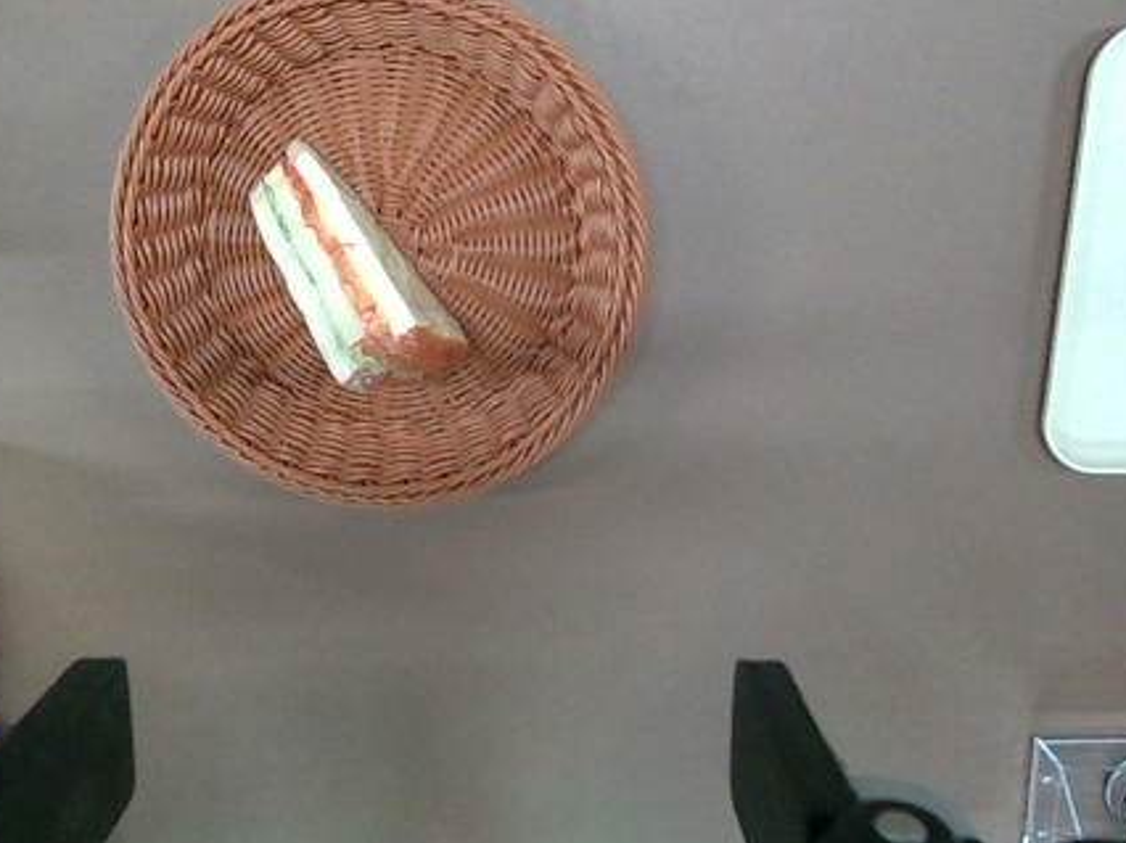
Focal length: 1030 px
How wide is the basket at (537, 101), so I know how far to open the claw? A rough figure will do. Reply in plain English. 11in or so.
